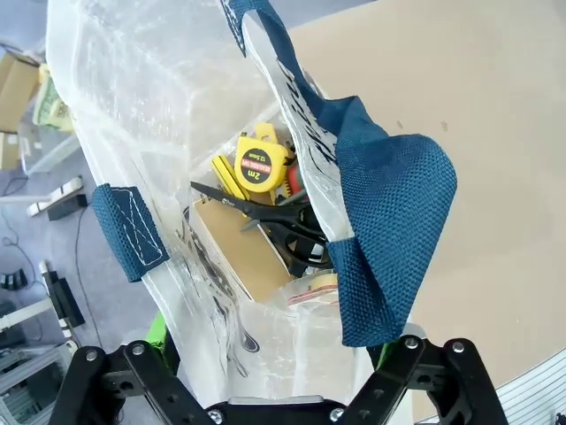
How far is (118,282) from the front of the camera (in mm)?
1448

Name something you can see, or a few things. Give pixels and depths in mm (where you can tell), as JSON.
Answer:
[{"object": "yellow tape measure", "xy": [261, 162], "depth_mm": 381}, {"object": "shopping bag", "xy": [178, 134]}]

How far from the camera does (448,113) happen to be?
37.4 centimetres

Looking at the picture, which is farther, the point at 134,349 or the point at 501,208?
the point at 501,208

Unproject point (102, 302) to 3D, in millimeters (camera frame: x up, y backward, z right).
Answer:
(-433, -1474, -909)

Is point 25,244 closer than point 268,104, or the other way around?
point 268,104

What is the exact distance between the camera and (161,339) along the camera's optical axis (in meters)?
0.10

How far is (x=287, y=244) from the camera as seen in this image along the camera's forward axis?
0.39 metres

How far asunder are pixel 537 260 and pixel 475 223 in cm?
12.9

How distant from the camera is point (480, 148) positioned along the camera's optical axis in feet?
1.22

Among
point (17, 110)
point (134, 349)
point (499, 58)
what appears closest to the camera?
point (134, 349)

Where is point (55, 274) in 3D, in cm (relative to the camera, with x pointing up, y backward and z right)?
(-31.0, -150.6, -125.2)

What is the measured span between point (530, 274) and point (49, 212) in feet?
6.42

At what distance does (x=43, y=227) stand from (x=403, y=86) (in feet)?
6.17

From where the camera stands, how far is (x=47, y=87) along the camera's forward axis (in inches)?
43.36

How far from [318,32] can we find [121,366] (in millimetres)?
443

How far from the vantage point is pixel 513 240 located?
0.37 meters

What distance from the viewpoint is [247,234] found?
0.41m
